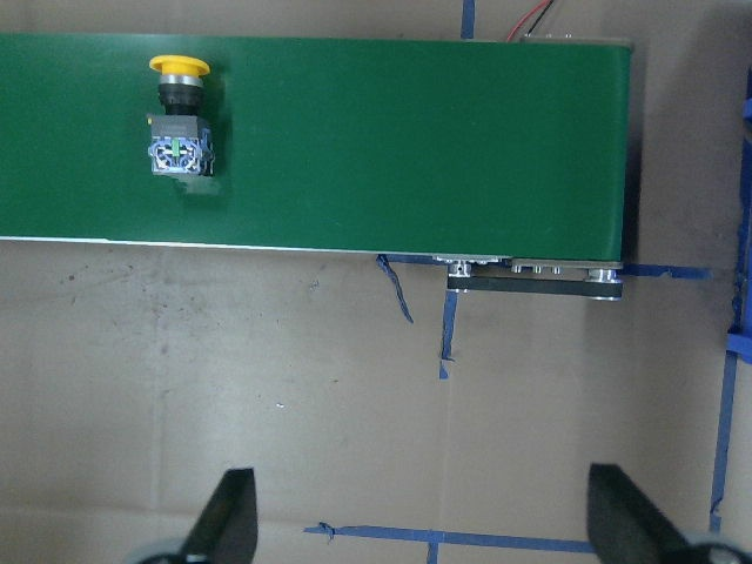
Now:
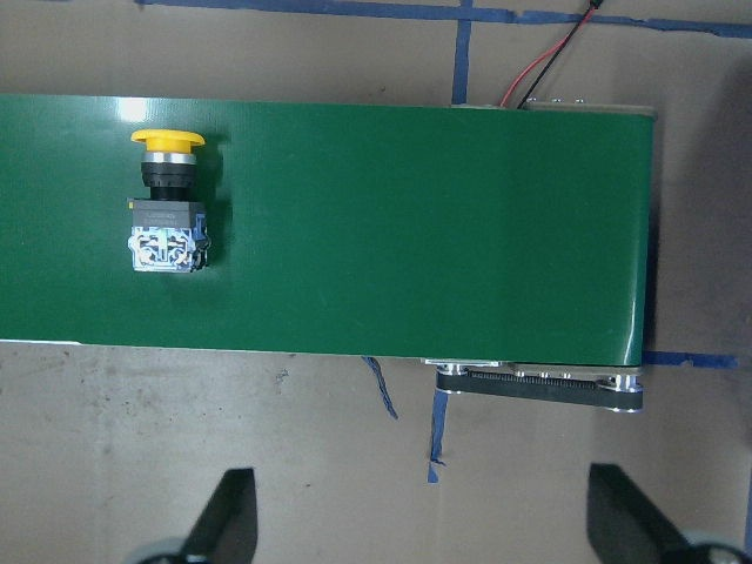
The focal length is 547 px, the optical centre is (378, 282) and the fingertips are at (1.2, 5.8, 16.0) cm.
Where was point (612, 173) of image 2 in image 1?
[595, 96]
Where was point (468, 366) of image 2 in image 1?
[473, 264]
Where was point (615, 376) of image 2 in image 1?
[598, 270]
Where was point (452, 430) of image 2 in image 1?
[461, 333]
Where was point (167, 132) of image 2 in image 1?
[179, 57]
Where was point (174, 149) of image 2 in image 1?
[185, 72]
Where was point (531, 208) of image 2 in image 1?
[524, 125]
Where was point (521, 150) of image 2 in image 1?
[516, 77]
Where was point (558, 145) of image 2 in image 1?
[548, 71]
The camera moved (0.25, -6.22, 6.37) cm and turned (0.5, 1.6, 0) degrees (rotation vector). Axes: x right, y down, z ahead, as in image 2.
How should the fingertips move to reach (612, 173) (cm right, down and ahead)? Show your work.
Same point in image 1: (595, 96)
Lens distortion: small
Corrected for the turn = (595, 96) rotated by (-0.5, -1.6, 0) degrees = (577, 103)
Disparity in y = 103 - 173 = -70 px
Pixels from centre = 103 - 282 = -179 px
Depth = (focal length * move down - pixels from centre * move ahead) / disparity = (547 * (-6.22) - (-179) * 6.37) / (-70) = (-3402.34 - (-1140.23)) / (-70) = -2262.11 / (-70) = 32.3 cm
Right of the camera = (x - centre x) * depth / focal length = (612 - 378) * 32.3 / 547 = 13.8 cm
Down from the camera = (y - centre y) * depth / focal length = (173 - 282) * 32.3 / 547 = -6.4 cm
From the fingertips = (right, down, depth) - fingertips = (13.8, -6.4, 32.3) - (1.2, 5.8, 16.0) = (12.6, -12.2, 16.3) cm
Would closing now pinch that exact spot? no
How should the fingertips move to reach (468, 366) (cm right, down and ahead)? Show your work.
Same point in image 1: (473, 264)
Lens distortion: small
Corrected for the turn = (473, 264) rotated by (-0.5, -1.6, 0) degrees = (457, 269)
Disparity in y = 269 - 366 = -97 px
Pixels from centre = 269 - 282 = -13 px
Depth = (focal length * move down - pixels from centre * move ahead) / disparity = (547 * (-6.22) - (-13) * 6.37) / (-97) = (-3402.34 - (-82.81)) / (-97) = -3319.53 / (-97) = 34.2 cm
Right of the camera = (x - centre x) * depth / focal length = (468 - 378) * 34.2 / 547 = 5.6 cm
Down from the camera = (y - centre y) * depth / focal length = (366 - 282) * 34.2 / 547 = 5.3 cm
From the fingertips = (right, down, depth) - fingertips = (5.6, 5.3, 34.2) - (1.2, 5.8, 16.0) = (4.4, -0.5, 18.2) cm
Would closing now pinch that exact spot? no
